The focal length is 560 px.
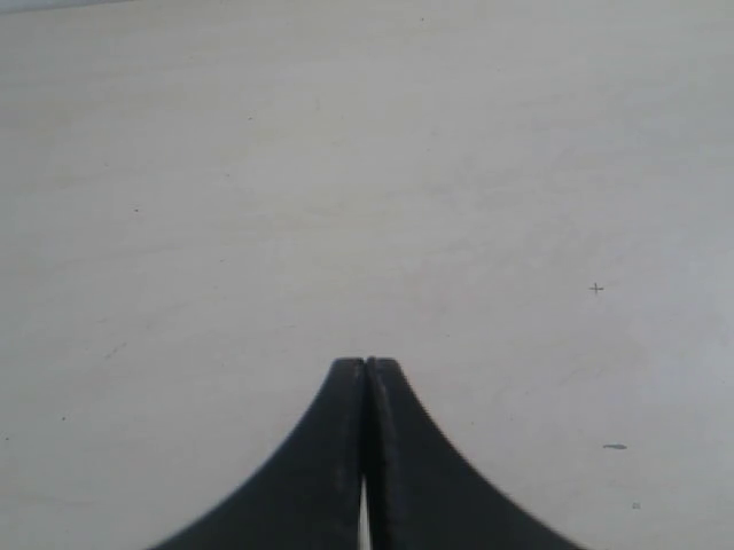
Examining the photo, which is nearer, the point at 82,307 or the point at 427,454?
the point at 427,454

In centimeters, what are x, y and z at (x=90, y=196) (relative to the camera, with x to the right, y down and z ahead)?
(-19.9, -3.8, 41.3)

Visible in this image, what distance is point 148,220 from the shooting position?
1.326ft

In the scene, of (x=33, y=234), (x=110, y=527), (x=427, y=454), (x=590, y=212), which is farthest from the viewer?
(x=590, y=212)

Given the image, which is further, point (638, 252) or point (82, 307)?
point (638, 252)

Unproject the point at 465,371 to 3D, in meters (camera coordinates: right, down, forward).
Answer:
(0.063, 0.077, 0.356)

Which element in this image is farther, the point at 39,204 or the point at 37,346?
the point at 39,204

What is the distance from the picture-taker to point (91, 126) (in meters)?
0.449

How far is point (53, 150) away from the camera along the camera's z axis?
1.424ft

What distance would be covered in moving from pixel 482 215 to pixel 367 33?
22.3 cm

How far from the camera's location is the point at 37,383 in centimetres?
33.8

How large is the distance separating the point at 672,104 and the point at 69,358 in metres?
0.510

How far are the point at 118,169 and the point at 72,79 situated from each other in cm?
11.2

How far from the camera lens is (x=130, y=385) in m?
0.340

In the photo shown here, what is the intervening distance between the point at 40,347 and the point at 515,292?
306 mm

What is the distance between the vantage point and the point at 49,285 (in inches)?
14.68

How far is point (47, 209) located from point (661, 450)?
1.416ft

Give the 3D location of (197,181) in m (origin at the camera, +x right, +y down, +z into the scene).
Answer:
(-0.126, -0.051, 0.425)

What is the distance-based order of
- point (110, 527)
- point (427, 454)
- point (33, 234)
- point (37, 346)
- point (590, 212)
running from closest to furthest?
point (427, 454) < point (110, 527) < point (37, 346) < point (33, 234) < point (590, 212)

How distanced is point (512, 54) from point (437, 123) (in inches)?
4.63

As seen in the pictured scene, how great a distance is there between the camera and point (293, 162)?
441 mm

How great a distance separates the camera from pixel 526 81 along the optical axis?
19.87 inches

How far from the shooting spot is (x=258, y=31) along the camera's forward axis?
1.715 feet
